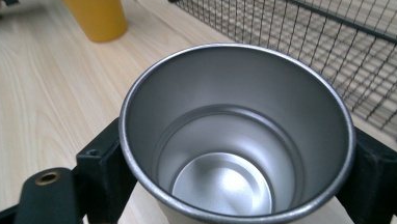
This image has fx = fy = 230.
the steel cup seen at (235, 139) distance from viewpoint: 12 centimetres
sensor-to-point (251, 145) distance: 12 centimetres
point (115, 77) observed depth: 27 centimetres
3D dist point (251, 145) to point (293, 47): 21 centimetres
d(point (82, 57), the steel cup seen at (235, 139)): 26 centimetres
